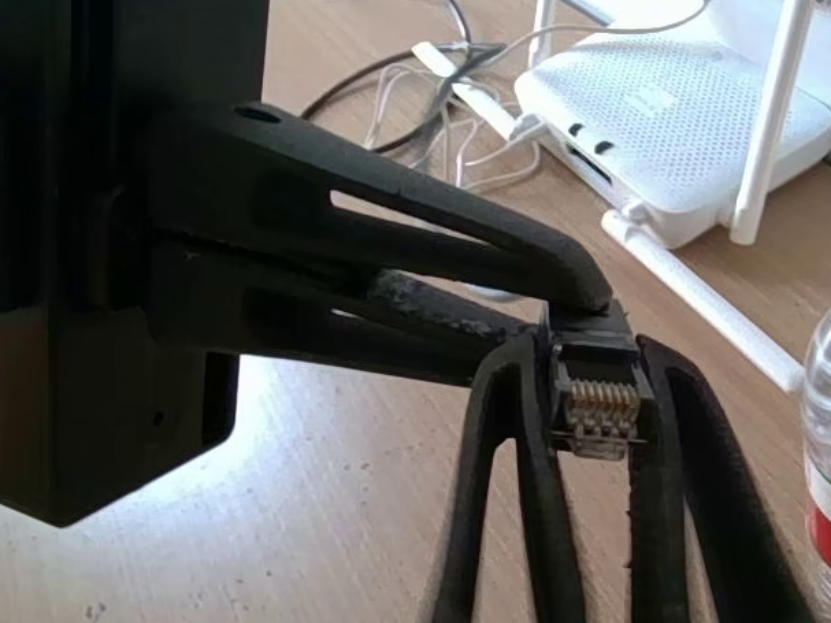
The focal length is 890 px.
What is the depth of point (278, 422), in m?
0.501
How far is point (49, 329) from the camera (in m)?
0.141
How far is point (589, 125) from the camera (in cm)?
51.7
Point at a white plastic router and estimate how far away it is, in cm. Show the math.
Position in the image: (682, 130)
Edges: (549, 149), (827, 151)
Apparent size = √((827 − 549)² + (151 − 149)²) = 278 px
Real size ≈ 16.3 cm
Depth = focal length × real size ÷ apparent size = 890 × 16.3 ÷ 278 = 52.2 cm
